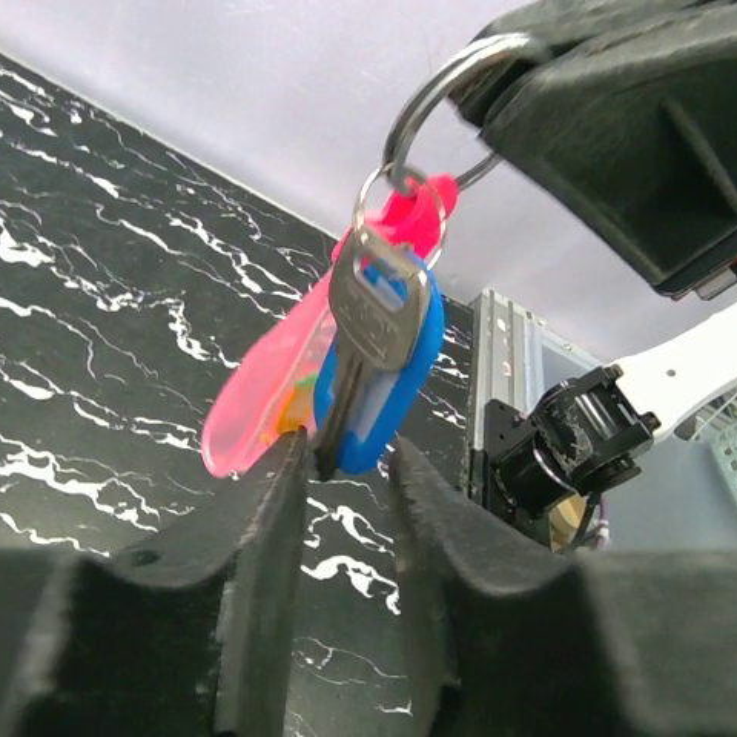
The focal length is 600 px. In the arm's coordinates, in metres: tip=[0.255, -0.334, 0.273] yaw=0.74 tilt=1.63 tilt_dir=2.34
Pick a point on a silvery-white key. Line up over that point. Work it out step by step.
Silvery-white key: pixel (380, 321)
Spot straight below the gripper: (120, 707)
Offset right in the picture ≈ -0.019 m, ignoring height (the point only appears right of the landing spot because of the viewpoint)
Offset up in the picture ≈ -0.015 m, ignoring height (the point only appears above the landing spot because of the viewpoint)
Picture right, in the arm's axes = (cos(yaw), sin(yaw)) = (cos(0.74), sin(0.74)) = (0.738, 0.674)
Picture up, in the arm's axes = (-sin(yaw), cos(yaw)) = (-0.674, 0.738)
Move = offset right × picture right + offset up × picture up = -0.019 × (0.738, 0.674) + (-0.015) × (-0.674, 0.738) = (-0.004, -0.024) m
New position = tip + move = (0.255, -0.334) + (-0.004, -0.024) = (0.251, -0.358) m
Length of the move = √((-0.004)² + (-0.024)²) = 0.024 m
Lined up to begin with (within 0.02 m)? 0.024 ≥ 0.02, so no
